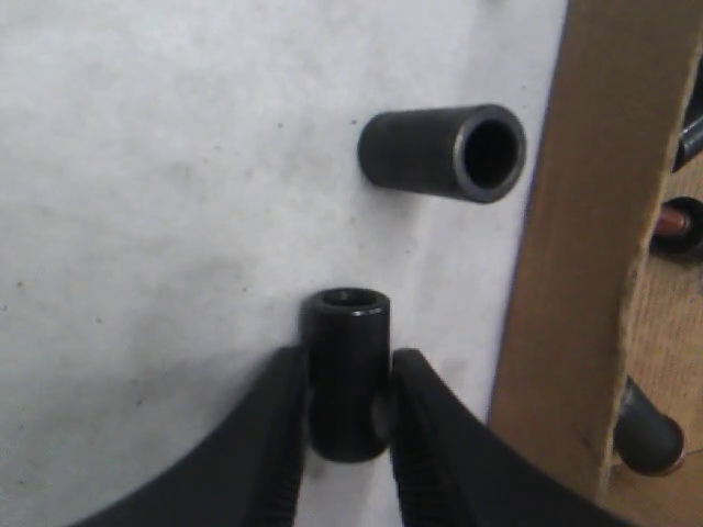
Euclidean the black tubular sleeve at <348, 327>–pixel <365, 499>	55 mm
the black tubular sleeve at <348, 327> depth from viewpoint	106 mm
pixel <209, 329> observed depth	108 mm
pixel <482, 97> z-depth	130 mm
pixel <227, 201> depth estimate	105 mm
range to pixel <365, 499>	134 mm
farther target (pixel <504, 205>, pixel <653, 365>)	pixel <653, 365>
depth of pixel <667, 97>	111 mm
